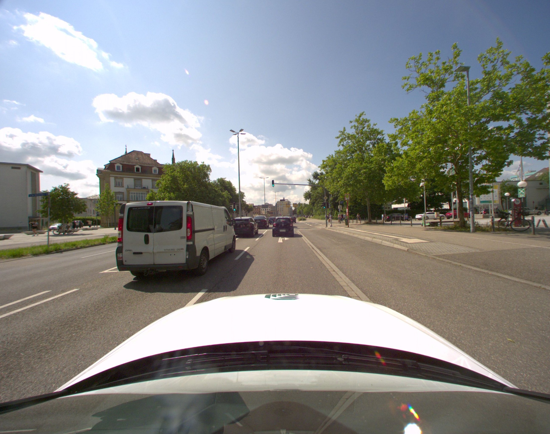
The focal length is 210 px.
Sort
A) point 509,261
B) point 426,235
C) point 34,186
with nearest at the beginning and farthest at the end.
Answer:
point 509,261 → point 426,235 → point 34,186

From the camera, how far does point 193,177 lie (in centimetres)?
5024

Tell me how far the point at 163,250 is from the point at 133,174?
67.7m

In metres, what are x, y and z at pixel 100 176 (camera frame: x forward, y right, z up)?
(59.19, -51.27, 11.09)

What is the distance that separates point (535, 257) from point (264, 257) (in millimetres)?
7469

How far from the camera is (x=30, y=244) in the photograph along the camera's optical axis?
49.6 feet

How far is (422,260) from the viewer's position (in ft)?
20.0

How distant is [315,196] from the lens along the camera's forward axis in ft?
210

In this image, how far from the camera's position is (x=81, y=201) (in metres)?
24.8

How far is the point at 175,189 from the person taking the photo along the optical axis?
48154mm

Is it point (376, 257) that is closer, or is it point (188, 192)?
point (376, 257)

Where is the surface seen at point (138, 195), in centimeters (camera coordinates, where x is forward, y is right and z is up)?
(5746, -3914, 563)

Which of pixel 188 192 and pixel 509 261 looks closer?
pixel 509 261

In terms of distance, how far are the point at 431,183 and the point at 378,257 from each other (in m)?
12.2

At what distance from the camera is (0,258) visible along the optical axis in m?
9.73

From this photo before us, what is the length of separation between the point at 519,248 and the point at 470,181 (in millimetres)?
8306

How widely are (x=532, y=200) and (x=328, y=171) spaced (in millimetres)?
69108

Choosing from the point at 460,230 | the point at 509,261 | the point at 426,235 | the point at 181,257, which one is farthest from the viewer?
the point at 460,230

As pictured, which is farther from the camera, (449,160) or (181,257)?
(449,160)

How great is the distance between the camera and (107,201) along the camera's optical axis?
43.5 m

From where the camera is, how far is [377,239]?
1029 cm

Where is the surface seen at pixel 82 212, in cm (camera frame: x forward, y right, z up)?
(2571, -2455, 40)

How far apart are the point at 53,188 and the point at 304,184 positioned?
97.8 feet
